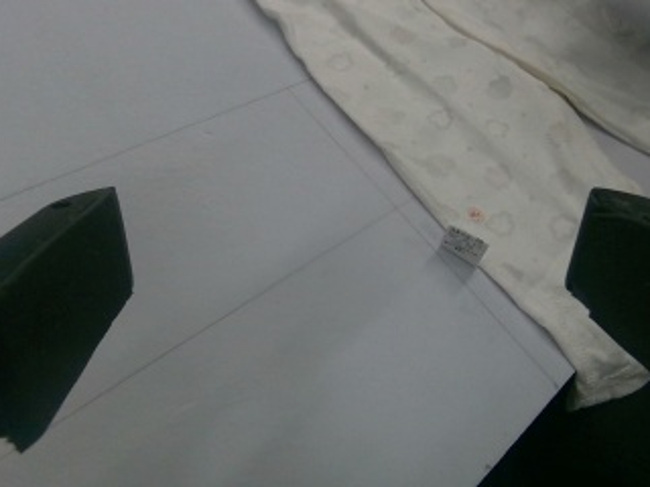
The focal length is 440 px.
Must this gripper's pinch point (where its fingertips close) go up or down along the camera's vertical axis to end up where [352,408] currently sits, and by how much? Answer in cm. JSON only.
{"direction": "down", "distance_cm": 6.7}

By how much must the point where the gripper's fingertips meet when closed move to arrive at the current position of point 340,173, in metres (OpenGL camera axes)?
(0.004, 0.031, -0.114)

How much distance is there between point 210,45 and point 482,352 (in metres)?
0.215

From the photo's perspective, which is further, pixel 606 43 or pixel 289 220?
pixel 606 43

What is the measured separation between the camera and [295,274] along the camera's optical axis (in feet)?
0.622

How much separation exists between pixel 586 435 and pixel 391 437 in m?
0.084

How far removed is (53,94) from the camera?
0.209 metres

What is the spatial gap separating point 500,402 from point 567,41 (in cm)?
27.6

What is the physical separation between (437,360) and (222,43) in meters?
0.205

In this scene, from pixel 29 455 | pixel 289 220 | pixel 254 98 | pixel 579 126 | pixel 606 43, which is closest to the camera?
pixel 29 455

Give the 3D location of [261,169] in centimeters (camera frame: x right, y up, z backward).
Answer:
(-3.1, 3.6, -21.3)

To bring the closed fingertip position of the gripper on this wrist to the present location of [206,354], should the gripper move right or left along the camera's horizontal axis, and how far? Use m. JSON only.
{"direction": "left", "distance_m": 0.049}

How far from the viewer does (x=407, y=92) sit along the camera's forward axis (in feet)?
0.845

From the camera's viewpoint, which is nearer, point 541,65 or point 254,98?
point 254,98

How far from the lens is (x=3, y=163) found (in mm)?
186

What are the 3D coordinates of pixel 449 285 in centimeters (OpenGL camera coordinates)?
(5.7, -1.9, -20.3)

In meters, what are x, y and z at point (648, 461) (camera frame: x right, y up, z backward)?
(0.132, -0.089, -0.180)

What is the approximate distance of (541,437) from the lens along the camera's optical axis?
17.7 centimetres

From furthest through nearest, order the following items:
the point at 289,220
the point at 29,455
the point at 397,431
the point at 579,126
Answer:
1. the point at 579,126
2. the point at 289,220
3. the point at 397,431
4. the point at 29,455

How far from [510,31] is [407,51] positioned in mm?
91

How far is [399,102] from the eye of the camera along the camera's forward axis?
0.827 ft

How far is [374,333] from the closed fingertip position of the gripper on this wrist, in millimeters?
89

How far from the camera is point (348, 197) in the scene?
0.707ft

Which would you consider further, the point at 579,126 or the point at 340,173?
the point at 579,126

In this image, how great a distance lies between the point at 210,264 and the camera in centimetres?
18.4

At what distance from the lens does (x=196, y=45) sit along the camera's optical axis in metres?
0.245

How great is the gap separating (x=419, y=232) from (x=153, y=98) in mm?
149
